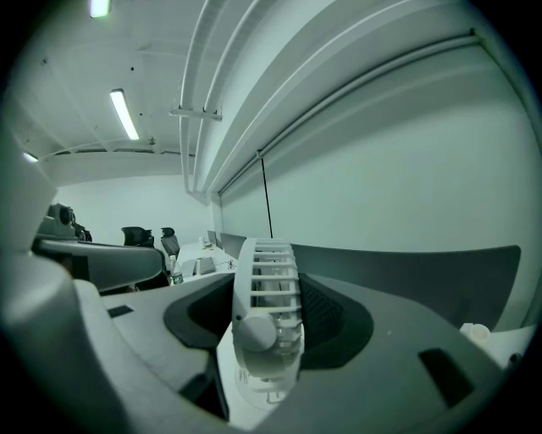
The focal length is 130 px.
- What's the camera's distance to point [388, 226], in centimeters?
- 43.2cm.
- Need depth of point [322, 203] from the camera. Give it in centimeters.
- 71.9cm.
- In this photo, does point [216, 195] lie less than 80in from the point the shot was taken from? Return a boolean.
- False
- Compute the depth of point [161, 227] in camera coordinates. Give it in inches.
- 98.1in.
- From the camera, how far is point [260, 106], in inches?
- 33.0in.
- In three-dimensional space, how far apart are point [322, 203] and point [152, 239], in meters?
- 3.152m.
